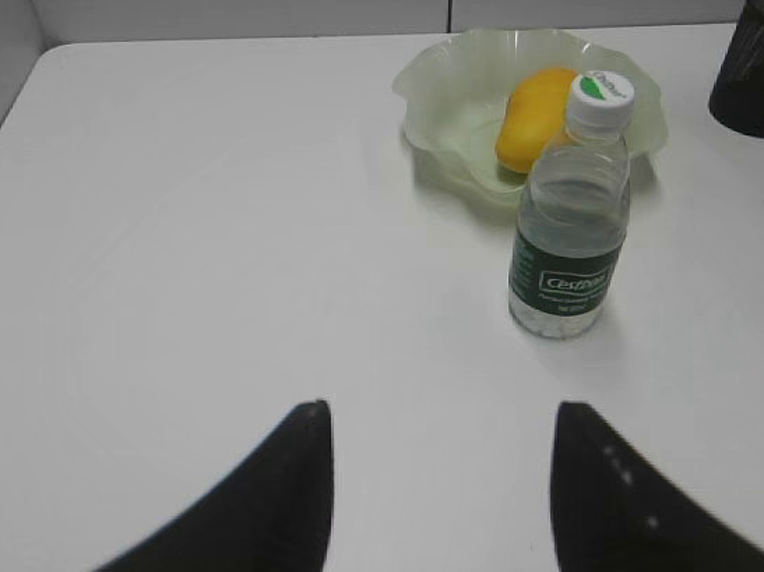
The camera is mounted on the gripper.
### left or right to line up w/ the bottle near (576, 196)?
Right

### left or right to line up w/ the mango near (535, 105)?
Right

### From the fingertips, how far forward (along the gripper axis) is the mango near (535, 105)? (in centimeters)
Roughly 44.1 cm

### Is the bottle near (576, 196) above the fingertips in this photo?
Yes

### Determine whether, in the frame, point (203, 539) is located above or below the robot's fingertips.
Below

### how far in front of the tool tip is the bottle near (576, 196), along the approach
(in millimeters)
Roughly 250 mm

